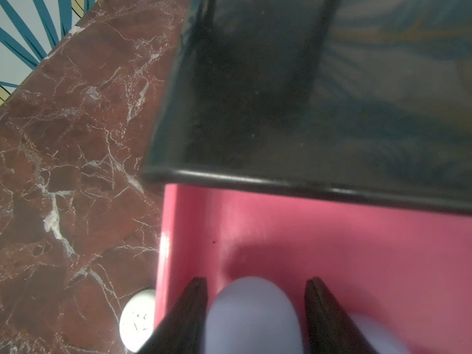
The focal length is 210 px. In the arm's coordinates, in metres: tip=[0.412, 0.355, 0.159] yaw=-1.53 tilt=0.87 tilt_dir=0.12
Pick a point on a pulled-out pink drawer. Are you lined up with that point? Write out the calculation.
Pulled-out pink drawer: at (459, 280)
Going straight down, the gripper lands at: (258, 285)
Gap right in the image ≈ 0.093 m
Gap up in the image ≈ 0.003 m
Image right, in the arm's axes = (cos(yaw), sin(yaw)) = (cos(-1.53), sin(-1.53)) = (0.041, -0.999)
Image up, in the arm's axes = (-sin(yaw), cos(yaw)) = (0.999, 0.041)
Move = gap right × image right + gap up × image up = 0.093 × (0.041, -0.999) + 0.003 × (0.999, 0.041) = (0.007, -0.093) m
Goal = tip + move = (0.412, 0.355) + (0.007, -0.093) = (0.419, 0.262) m
Length of the move = √(0.007² + (-0.093)²) = 0.093 m
Lined up (within 0.02 m)? 0.093 ≥ 0.02, so no
